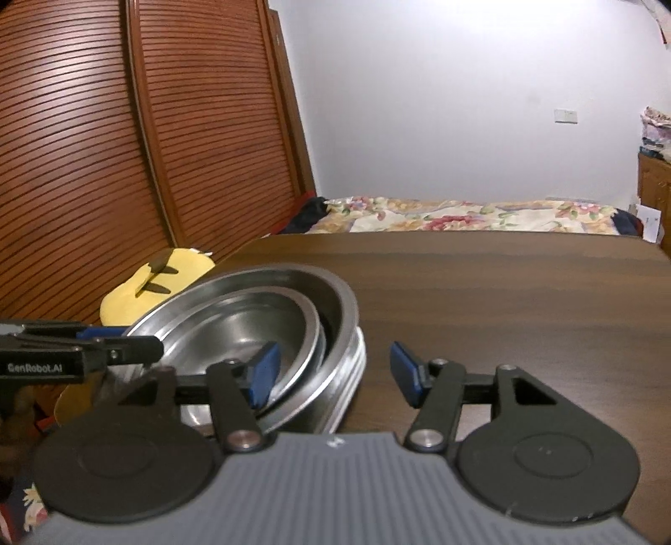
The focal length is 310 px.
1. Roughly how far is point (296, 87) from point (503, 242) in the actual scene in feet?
7.9ft
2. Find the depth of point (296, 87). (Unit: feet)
7.2ft
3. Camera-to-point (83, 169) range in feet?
2.0ft
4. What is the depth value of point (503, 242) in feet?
1.2ft
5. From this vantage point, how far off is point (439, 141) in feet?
6.3ft
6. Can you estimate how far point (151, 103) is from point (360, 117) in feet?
5.5ft
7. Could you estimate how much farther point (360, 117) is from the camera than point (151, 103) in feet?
4.5ft
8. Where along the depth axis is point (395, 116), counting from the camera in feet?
6.5ft
